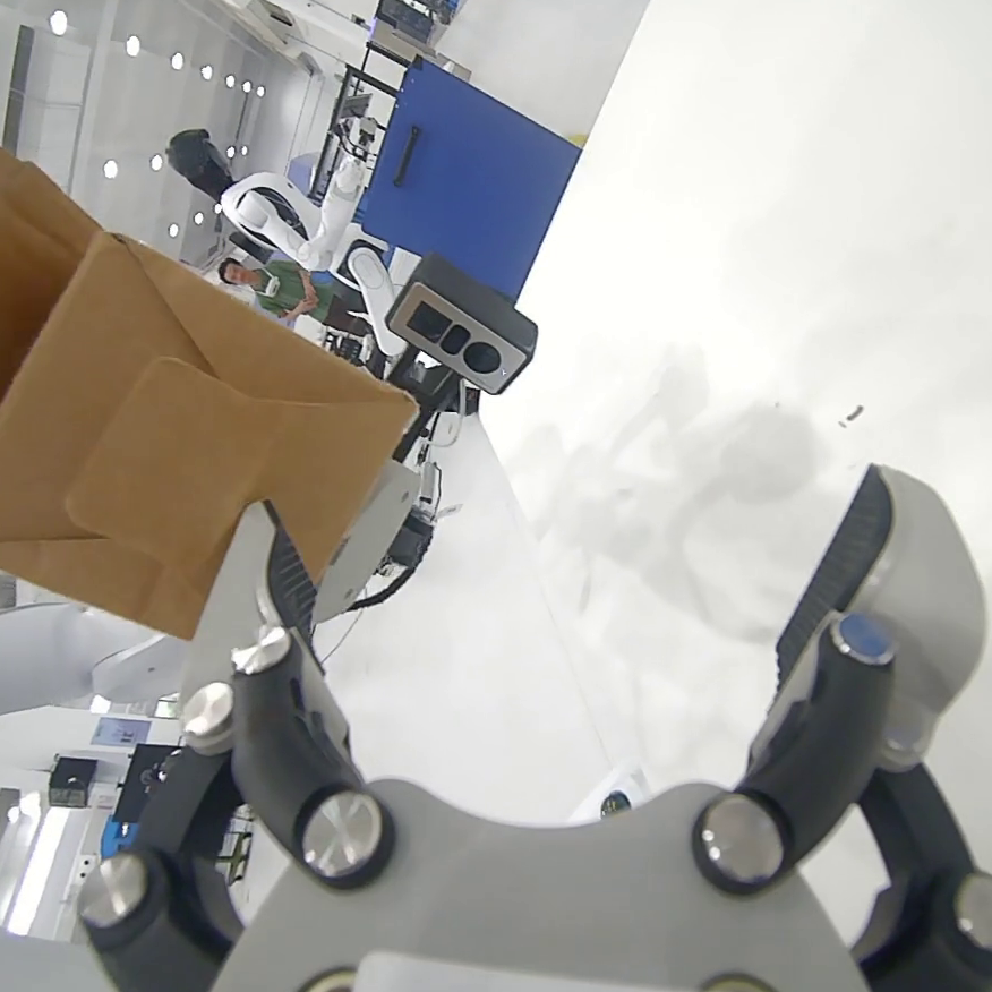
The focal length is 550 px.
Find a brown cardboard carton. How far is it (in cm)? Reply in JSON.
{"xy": [161, 404], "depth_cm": 12.1}
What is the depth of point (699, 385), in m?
0.334
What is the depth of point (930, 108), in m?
0.248
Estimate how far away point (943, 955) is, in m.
0.057
